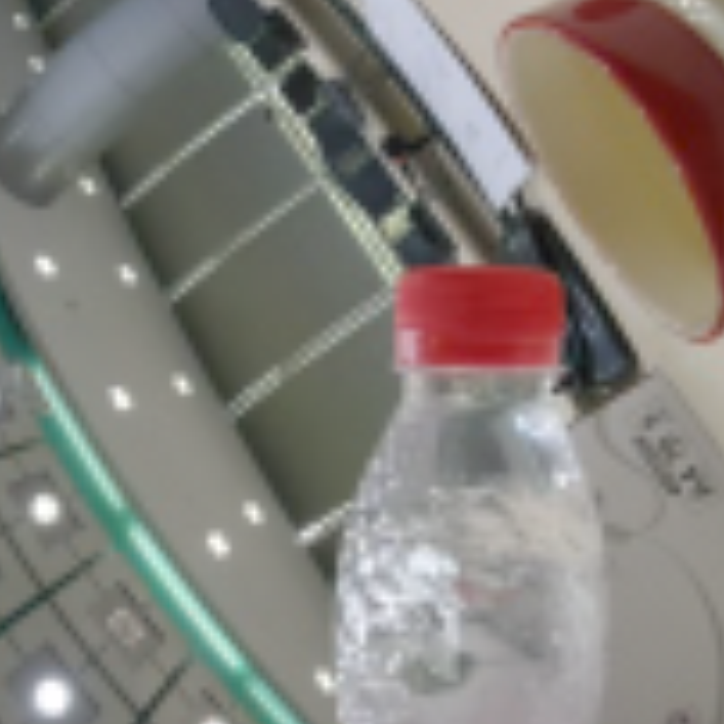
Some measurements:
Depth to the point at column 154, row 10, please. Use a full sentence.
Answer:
From the viewpoint of this photo, the point at column 154, row 10 is 3.94 m away.
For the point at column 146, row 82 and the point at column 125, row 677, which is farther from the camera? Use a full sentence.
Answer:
Between the point at column 146, row 82 and the point at column 125, row 677, the more distant from the lens is the point at column 146, row 82.
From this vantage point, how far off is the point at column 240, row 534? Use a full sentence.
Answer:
Judging by eye, the point at column 240, row 534 is 4.57 m from the camera.
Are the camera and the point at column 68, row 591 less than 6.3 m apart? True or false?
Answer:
true
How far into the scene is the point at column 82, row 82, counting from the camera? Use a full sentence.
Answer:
In this image, the depth of the point at column 82, row 82 is roughly 4.06 m.
